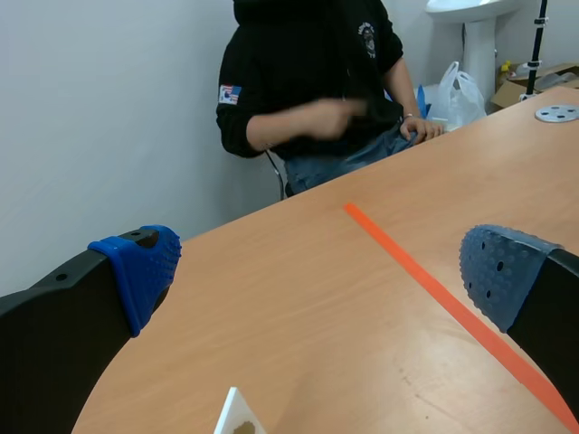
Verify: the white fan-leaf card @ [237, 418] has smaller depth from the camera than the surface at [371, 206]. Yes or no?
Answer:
yes
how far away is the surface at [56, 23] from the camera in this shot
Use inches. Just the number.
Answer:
28.1
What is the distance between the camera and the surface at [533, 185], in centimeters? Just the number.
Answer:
52.8
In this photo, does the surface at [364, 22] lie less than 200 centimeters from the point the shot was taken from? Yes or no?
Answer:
yes
